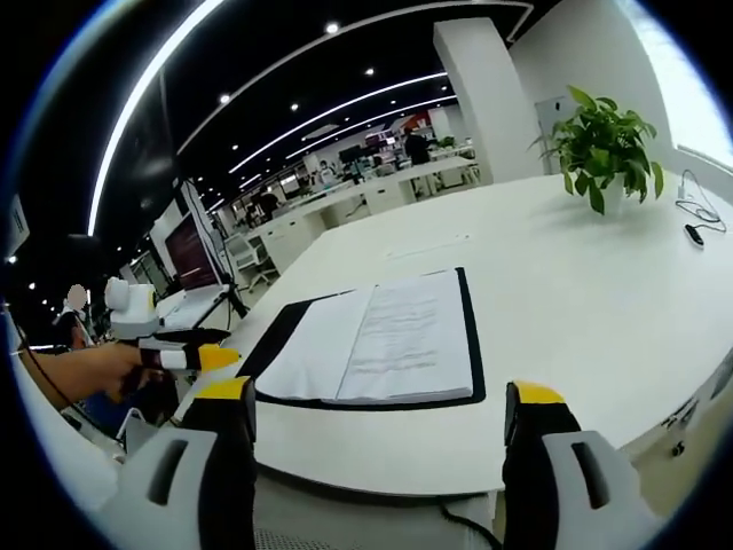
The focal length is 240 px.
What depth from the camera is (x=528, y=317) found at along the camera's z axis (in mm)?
311

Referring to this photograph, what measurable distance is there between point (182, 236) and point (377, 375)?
0.702 metres

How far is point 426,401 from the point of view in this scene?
0.875 feet

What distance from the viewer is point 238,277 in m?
3.232

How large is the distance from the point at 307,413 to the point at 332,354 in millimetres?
115

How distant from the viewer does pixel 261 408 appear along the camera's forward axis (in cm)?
34.1

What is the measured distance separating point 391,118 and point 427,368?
7081 mm

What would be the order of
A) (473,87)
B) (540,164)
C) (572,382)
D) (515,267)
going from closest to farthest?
(572,382), (515,267), (473,87), (540,164)

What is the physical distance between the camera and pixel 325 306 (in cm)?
56.6

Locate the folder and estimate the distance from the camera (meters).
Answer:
(379, 337), 0.392 meters

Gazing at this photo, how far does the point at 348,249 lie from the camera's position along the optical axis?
0.889 m

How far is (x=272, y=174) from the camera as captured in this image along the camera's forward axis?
559.4 centimetres

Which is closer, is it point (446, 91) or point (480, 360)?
point (480, 360)

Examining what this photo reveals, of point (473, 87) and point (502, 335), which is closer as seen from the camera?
point (502, 335)

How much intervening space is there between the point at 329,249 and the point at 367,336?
0.649 meters

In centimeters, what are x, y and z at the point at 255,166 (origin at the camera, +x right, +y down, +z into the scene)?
(-316.6, -300.0, 530.6)

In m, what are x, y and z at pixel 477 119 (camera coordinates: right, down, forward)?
(1.120, -1.787, 2.084)

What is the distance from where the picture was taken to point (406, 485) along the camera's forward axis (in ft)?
0.593
